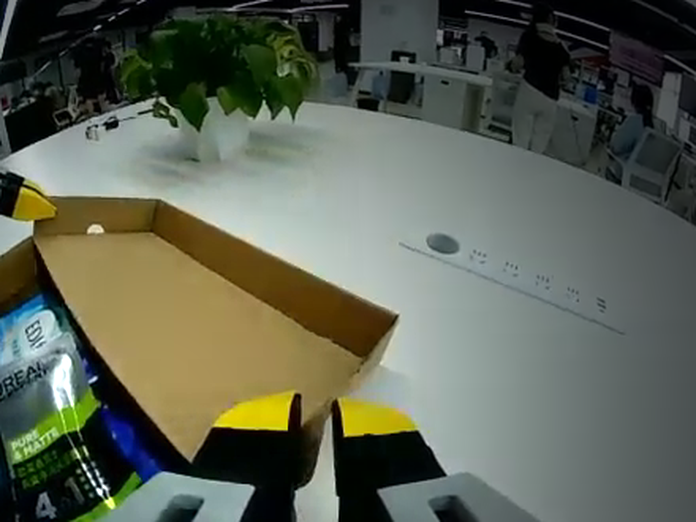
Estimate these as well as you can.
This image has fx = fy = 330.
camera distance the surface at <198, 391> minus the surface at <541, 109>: -1.847 m
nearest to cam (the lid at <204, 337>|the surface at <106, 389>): the surface at <106, 389>
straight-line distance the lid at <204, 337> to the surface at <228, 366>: 0.031 m
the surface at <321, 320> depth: 0.246 m
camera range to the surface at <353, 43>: 4.816 m
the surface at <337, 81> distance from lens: 4.333 m
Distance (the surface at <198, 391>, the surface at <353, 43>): 5.999 m
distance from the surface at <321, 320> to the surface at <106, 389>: 0.158 m
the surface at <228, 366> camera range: 0.172 m
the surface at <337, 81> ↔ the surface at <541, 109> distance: 3.196 m
